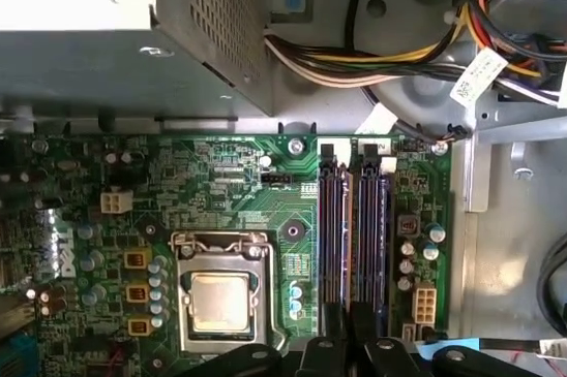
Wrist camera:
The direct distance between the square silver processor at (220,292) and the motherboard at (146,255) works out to 4.3 centimetres.
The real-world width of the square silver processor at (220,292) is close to 3.0 centimetres.
